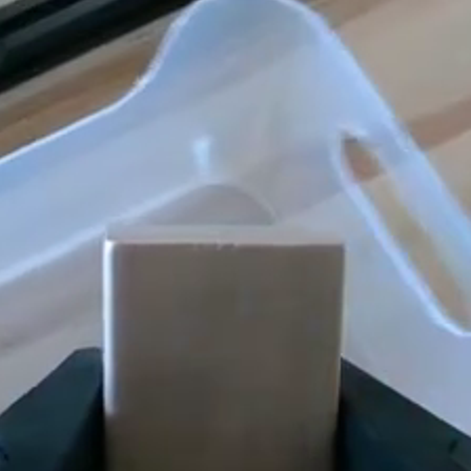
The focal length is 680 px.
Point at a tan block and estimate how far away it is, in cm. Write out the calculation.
Pixel: (226, 417)
Opposite edges: (106, 432), (335, 432)
Apparent size = 335 - 106 = 229 px
Actual size: about 2.8 cm
Depth = focal length * actual size / apparent size = 680 * 2.8 / 229 = 8.3 cm
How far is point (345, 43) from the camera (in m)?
0.25
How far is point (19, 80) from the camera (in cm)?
26.0
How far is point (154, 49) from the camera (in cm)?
25.9
